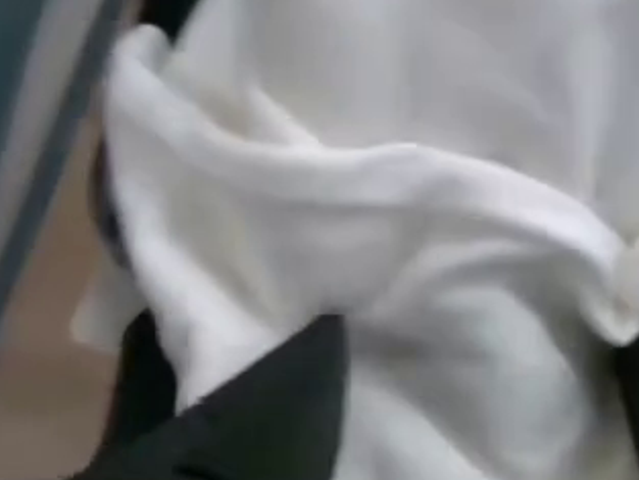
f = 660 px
Give the depth of point (x=405, y=476) relative to the camera. I need it in cm.
Answer: 10.1
Which is farther from the spot the photo was taken from, point (x=19, y=195) or point (x=343, y=144)?
Answer: point (x=19, y=195)
How far off is the white cloth at (x=458, y=246) from point (x=343, y=144) (cm)?
Answer: 2.5
